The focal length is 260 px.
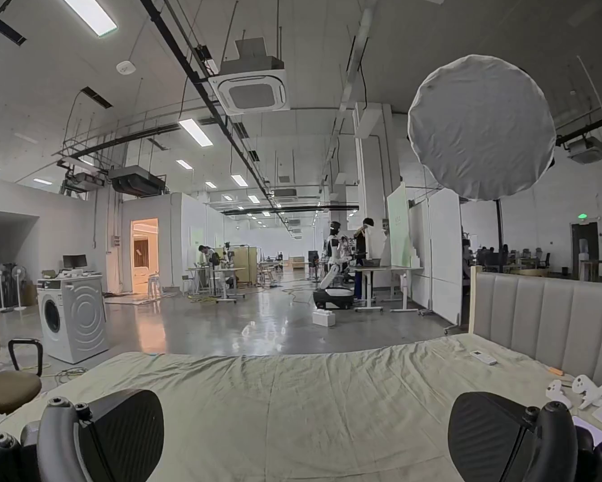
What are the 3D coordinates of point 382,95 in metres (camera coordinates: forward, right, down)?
(5.841, 2.066, -3.848)

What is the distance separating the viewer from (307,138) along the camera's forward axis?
25.851ft

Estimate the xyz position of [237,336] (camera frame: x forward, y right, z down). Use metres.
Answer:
(3.027, -0.809, 1.192)

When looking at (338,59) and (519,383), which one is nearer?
(519,383)

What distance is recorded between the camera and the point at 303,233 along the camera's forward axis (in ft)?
26.296

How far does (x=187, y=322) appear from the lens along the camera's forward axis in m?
3.801

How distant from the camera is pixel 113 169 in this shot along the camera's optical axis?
6.106m

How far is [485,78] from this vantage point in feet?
2.844

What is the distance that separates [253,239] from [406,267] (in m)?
5.061

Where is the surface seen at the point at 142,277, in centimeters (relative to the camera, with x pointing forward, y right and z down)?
(666.6, -473.5, 98.9)

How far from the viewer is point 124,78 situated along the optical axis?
4.259 meters

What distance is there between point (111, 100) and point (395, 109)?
25.014 ft

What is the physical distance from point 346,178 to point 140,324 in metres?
6.724

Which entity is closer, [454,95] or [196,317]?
[454,95]

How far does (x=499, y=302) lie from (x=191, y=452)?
4.509ft

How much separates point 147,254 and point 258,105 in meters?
5.708

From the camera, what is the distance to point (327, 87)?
5.753 m

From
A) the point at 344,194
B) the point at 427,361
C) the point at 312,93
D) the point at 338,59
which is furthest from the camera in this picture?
the point at 344,194

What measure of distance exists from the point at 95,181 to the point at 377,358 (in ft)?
27.211

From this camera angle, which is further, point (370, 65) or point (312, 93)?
point (312, 93)

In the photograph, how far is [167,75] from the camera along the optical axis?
4559 millimetres

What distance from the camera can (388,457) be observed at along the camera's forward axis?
1.384ft

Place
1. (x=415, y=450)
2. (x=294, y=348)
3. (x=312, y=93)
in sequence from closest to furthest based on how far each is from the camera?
(x=415, y=450), (x=294, y=348), (x=312, y=93)
